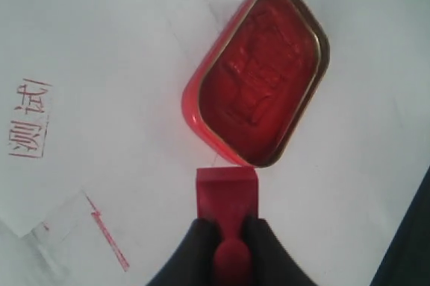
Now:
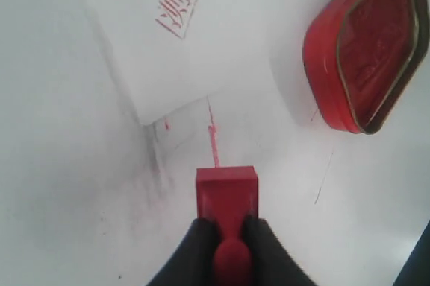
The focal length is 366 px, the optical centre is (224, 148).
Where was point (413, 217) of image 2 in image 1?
[385, 208]
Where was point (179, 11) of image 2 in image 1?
[32, 137]
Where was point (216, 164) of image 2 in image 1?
[110, 240]
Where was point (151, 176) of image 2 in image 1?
[42, 271]
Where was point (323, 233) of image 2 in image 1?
hidden
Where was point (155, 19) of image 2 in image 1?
[9, 154]
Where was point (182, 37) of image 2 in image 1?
[40, 156]
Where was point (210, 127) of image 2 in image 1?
[93, 213]
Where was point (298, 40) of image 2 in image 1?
[174, 106]
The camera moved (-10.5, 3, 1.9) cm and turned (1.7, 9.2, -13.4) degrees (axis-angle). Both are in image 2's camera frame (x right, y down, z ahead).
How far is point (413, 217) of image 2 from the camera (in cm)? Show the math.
Match in image 1: (385, 208)
Lens distortion: small
Without the rotation = (385, 208) rotated by (-1.7, -9.2, 13.4) degrees = (302, 243)
Shift in x = 302 − 413 = -111 px
Pixels from centre = 302 − 224 = 78 px
Depth = (focal length × move right − pixels from centre × move ahead) ÷ shift = (366 × (-10.5) − 78 × 1.9) ÷ (-111) = (-3843 − 148.2) ÷ (-111) = -3991.2 ÷ (-111) = 36.0 cm
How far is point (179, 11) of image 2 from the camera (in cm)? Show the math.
Match in image 1: (32, 137)
Lens distortion: small
Without the rotation = (32, 137) rotated by (-1.7, -9.2, 13.4) degrees = (-42, 91)
Shift in x = -42 − 179 = -221 px
Pixels from centre = -42 − 224 = -266 px
Depth = (focal length × move right − pixels from centre × move ahead) ÷ shift = (366 × (-10.5) − (-266) × 1.9) ÷ (-221) = (-3843 − (-505.4)) ÷ (-221) = -3337.6 ÷ (-221) = 15.1 cm
